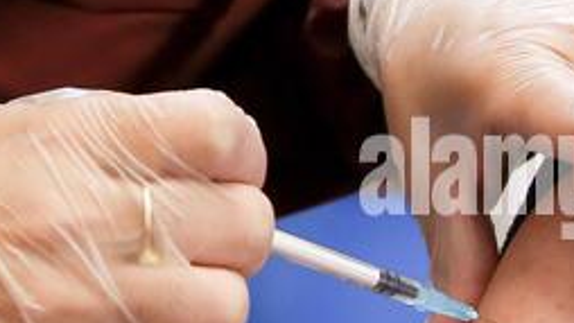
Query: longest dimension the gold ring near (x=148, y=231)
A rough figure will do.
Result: 0.02 m.
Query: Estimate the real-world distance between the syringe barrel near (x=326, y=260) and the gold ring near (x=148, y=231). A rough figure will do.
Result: 0.05 m.
